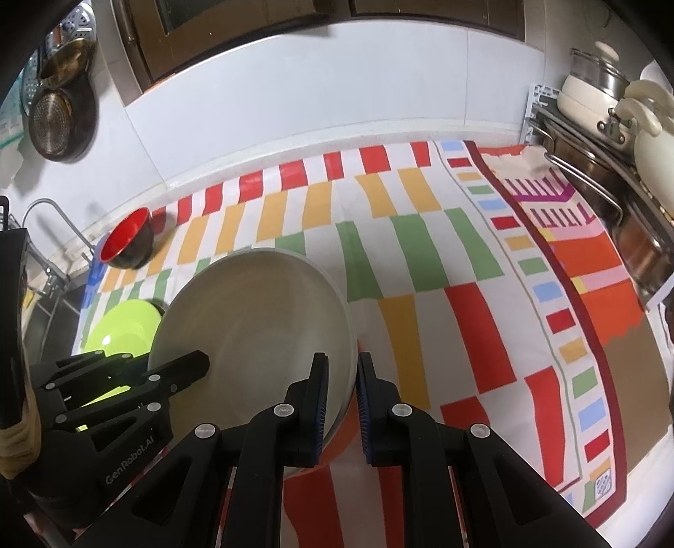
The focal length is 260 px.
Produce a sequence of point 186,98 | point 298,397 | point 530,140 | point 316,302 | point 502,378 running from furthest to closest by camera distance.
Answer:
point 530,140
point 186,98
point 502,378
point 316,302
point 298,397

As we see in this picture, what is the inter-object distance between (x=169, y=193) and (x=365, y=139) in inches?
13.70

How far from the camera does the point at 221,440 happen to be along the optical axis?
0.208 feet

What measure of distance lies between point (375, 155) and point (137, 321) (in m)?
0.387

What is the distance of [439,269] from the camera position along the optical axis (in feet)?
0.769

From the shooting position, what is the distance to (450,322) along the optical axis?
0.203 m

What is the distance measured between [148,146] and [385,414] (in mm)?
489

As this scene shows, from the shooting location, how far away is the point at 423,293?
22.3 cm

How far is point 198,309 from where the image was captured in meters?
0.140

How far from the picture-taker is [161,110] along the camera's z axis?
0.827 ft

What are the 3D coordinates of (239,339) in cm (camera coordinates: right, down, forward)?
(-6.4, 3.2, 15.4)

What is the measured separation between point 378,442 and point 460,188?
1.079ft

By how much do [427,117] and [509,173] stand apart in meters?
0.157

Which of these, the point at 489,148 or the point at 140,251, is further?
the point at 489,148

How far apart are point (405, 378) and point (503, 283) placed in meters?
0.134

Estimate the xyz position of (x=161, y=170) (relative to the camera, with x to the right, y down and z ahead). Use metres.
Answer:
(-0.314, -0.210, 0.339)

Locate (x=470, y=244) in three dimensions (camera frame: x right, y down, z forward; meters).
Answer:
(0.136, -0.048, 0.246)

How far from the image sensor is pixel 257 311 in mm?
155

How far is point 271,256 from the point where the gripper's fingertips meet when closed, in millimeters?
68

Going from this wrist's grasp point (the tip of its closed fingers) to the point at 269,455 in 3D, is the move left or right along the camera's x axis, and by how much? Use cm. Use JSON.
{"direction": "left", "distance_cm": 2.0}

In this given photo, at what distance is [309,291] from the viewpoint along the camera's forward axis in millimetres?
138

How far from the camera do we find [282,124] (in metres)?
0.326

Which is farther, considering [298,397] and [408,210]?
[408,210]

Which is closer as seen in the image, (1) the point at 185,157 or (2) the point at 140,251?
(2) the point at 140,251

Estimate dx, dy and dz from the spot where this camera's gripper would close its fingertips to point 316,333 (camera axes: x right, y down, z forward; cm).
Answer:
(-1.5, -1.2, 1.6)

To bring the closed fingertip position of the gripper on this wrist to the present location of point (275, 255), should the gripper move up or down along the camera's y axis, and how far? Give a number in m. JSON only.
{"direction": "up", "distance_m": 0.055}

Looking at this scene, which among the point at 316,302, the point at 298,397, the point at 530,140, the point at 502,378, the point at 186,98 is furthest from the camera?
the point at 530,140
